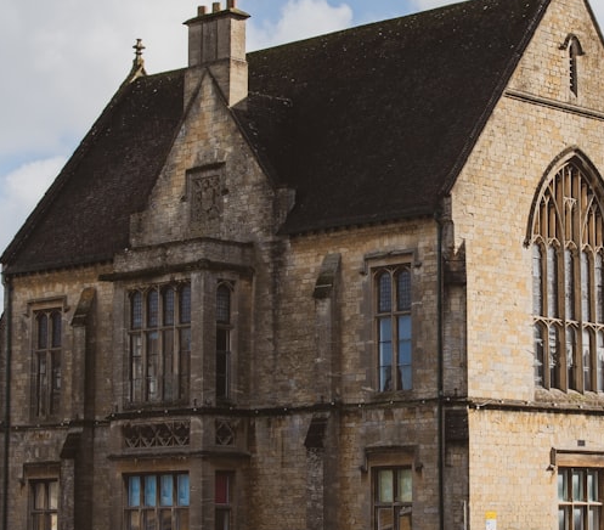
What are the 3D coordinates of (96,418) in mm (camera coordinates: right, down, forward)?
(-5117, 3829, 42196)

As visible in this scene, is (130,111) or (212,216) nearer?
(212,216)

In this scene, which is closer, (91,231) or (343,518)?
(343,518)

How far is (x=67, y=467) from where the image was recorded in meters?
42.0

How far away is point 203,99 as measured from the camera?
4023 centimetres

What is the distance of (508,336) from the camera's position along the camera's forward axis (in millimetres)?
36292

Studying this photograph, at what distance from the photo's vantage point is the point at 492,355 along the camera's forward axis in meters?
35.8

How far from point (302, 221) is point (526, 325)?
5.50 m

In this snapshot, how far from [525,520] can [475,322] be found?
14.3 feet

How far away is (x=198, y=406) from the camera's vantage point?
37608 millimetres

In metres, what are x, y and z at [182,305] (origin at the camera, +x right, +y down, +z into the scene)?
(-2.72, 0.93, 38.66)

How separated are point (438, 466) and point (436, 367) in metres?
2.01

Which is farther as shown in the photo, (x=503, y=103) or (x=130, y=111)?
(x=130, y=111)

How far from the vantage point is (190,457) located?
37746 millimetres

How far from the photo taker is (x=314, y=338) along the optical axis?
3751cm

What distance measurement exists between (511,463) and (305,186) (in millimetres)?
7982

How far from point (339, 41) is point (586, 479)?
12794 mm

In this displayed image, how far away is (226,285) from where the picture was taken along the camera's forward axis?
38393 mm

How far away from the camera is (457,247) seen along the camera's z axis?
35.2m

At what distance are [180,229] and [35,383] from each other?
6.88 meters

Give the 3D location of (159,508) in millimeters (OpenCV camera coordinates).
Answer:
(-3228, 5530, 38501)
